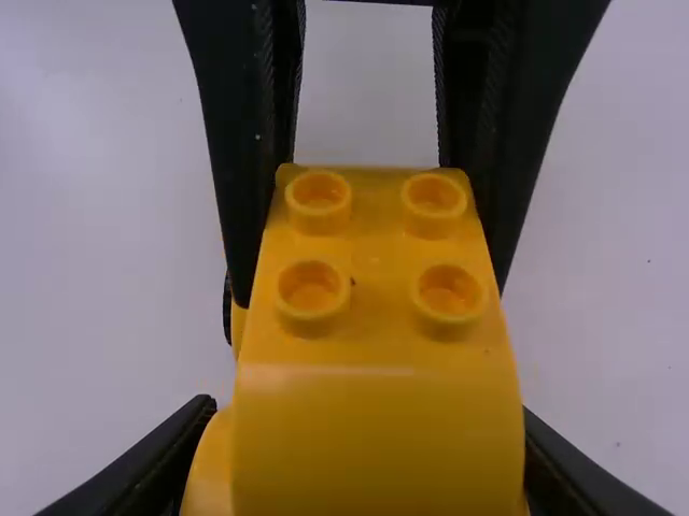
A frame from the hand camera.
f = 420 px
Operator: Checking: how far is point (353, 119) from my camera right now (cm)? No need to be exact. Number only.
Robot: 18
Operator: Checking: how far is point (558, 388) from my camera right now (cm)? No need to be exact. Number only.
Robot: 11
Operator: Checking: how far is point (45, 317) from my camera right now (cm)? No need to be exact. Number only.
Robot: 12
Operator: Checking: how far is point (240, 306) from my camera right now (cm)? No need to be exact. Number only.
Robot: 8
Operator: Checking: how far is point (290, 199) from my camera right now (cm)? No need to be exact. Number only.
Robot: 6
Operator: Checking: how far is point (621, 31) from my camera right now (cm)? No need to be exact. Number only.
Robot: 24
